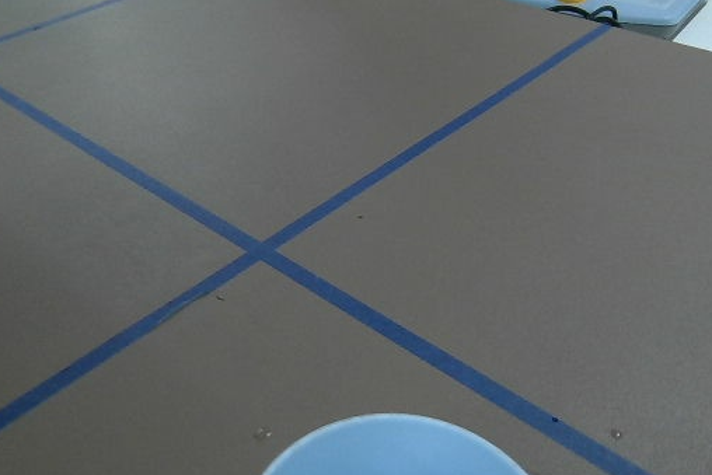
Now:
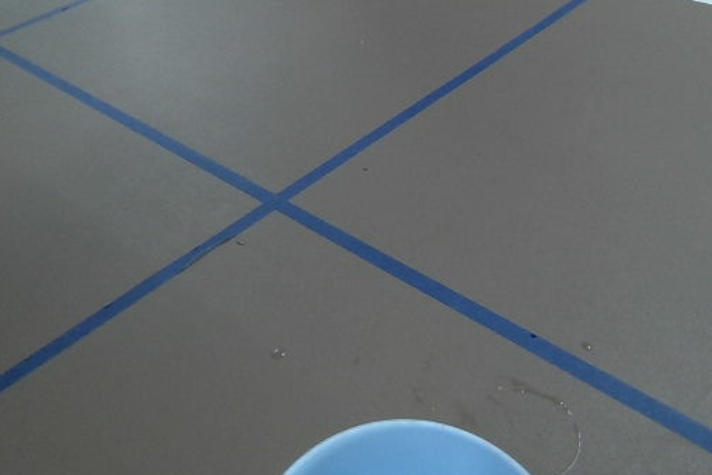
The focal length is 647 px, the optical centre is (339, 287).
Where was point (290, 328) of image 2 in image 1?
[277, 403]
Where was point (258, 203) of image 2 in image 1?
[241, 252]
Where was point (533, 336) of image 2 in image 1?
[554, 421]
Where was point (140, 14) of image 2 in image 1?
[118, 37]
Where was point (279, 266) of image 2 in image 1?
[264, 327]
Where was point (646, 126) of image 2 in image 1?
[661, 180]
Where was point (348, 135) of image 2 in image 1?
[341, 177]
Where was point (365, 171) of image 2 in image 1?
[360, 219]
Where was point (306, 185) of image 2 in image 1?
[295, 233]
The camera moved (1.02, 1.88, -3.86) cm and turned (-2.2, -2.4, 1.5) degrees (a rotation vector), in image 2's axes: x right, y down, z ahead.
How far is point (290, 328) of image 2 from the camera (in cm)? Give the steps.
In image 1: (277, 403)
Lens distortion: small
With the camera's turn undone = (277, 403) rotated by (2.2, 2.4, -1.5) degrees = (307, 378)
Shift in y = 378 - 328 = 50 px
Pixels from centre = 378 - 287 = 91 px
Depth = (focal length * move down - pixels from centre * move ahead) / shift = (647 * 1.88 - 91 * (-3.86)) / 50 = (1216.36 - (-351.26)) / 50 = 1567.62 / 50 = 31.4 cm
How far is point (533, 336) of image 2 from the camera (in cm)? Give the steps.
In image 1: (554, 421)
Lens distortion: small
With the camera's turn undone = (554, 421) rotated by (2.2, 2.4, -1.5) degrees = (586, 391)
Shift in y = 391 - 336 = 55 px
Pixels from centre = 391 - 287 = 104 px
Depth = (focal length * move down - pixels from centre * move ahead) / shift = (647 * 1.88 - 104 * (-3.86)) / 55 = (1216.36 - (-401.44)) / 55 = 1617.8 / 55 = 29.4 cm
